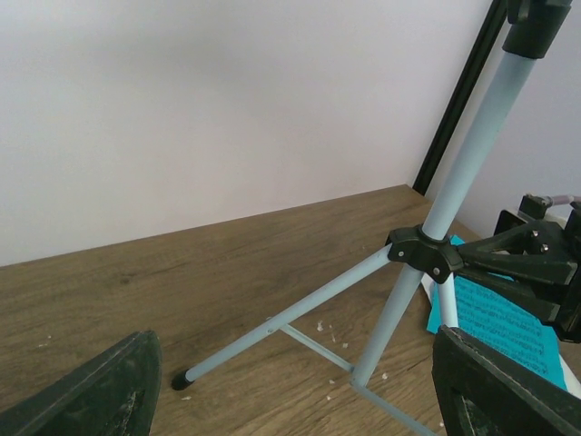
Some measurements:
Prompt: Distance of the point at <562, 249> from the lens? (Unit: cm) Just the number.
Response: 27.0

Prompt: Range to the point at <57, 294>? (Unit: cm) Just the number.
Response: 49.8

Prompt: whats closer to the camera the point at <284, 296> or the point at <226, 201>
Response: point at <284, 296>

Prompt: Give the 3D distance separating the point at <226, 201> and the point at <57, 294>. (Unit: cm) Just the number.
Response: 30.8

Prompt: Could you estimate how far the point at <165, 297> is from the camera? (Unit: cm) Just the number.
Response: 52.8

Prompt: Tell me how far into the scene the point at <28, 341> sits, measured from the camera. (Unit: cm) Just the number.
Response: 43.8

